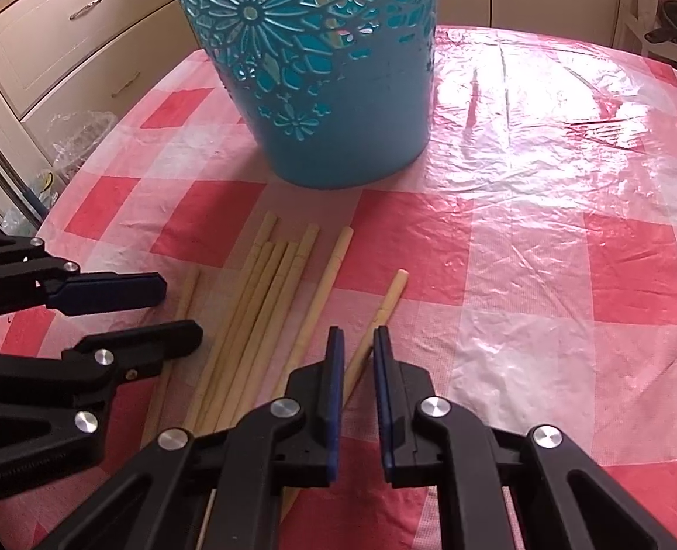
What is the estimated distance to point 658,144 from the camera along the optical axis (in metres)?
0.15

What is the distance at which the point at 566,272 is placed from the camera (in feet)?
0.42

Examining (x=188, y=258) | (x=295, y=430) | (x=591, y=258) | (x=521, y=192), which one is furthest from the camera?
(x=188, y=258)

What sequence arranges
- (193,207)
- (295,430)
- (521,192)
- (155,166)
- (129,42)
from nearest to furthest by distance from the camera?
(295,430), (521,192), (193,207), (155,166), (129,42)

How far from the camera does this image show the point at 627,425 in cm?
8.9

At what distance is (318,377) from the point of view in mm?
99

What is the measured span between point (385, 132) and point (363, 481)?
0.469ft

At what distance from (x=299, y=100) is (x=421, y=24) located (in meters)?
0.06

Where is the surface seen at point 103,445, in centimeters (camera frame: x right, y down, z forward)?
(-6.6, 4.9, 7.7)

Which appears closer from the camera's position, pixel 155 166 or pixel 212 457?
pixel 212 457

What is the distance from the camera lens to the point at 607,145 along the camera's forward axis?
0.514 ft

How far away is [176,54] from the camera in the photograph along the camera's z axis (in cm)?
110.6

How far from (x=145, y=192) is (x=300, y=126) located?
0.443 ft

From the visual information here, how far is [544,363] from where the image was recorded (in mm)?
112

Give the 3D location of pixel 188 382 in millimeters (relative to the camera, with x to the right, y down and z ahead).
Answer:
(-63, 46, 138)

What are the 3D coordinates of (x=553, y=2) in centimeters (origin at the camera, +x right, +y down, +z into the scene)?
(56.5, -71.7, 61.3)

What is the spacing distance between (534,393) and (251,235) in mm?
144

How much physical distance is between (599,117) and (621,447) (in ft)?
0.64

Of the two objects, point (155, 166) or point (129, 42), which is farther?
point (129, 42)

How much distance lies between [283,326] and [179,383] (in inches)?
2.07

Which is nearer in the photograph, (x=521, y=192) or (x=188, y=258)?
(x=521, y=192)

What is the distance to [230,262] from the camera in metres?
0.17

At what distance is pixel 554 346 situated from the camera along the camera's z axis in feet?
0.37
